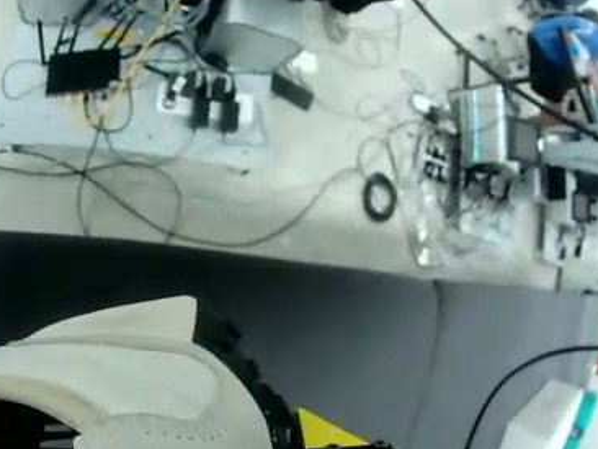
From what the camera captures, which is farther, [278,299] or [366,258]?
[366,258]

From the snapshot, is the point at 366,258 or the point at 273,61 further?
the point at 366,258

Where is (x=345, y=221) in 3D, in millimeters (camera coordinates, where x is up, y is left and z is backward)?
(14, -176, -1304)

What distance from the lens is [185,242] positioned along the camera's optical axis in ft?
3.198

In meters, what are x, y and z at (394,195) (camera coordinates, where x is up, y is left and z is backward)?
(0.134, -0.410, -1.449)

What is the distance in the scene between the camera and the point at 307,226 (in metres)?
1.211

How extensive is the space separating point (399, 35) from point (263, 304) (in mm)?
1694

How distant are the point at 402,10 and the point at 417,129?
0.700 metres

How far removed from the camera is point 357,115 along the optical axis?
4.423 ft

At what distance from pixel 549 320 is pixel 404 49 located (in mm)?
1372

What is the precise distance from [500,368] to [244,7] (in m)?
0.995

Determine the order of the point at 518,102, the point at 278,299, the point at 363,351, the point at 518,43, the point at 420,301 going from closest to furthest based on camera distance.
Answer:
the point at 278,299 < the point at 363,351 < the point at 420,301 < the point at 518,102 < the point at 518,43

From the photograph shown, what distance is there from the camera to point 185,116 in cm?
87.4

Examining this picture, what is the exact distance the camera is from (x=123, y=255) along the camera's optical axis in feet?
0.737

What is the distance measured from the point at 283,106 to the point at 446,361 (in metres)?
0.976

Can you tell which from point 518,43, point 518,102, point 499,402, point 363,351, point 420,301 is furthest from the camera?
point 518,43

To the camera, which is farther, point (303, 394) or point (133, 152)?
point (133, 152)

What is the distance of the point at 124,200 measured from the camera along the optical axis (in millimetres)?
869

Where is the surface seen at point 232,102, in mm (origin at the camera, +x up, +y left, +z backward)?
(345, 175, -907)

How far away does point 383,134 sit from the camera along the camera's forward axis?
142.5cm

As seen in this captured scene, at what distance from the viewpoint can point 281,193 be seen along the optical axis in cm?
115.4

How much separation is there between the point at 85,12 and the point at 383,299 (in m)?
0.928

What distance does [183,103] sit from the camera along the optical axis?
2.818 feet
